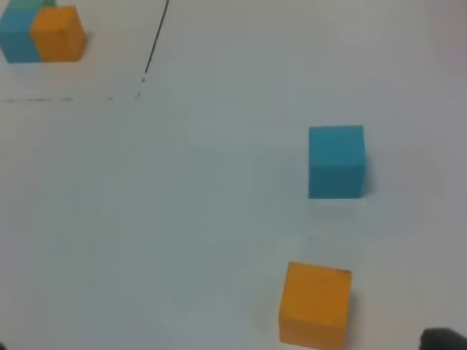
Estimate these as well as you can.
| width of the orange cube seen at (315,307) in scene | 0.041m |
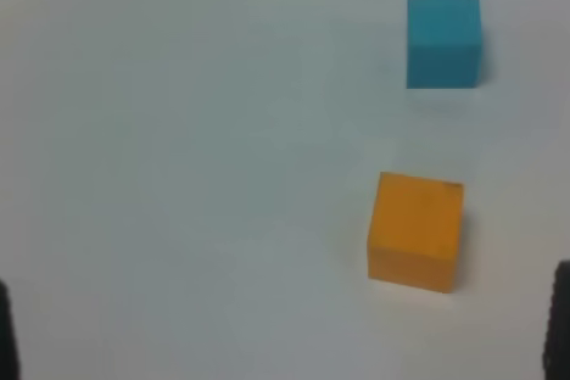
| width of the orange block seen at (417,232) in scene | 0.041m |
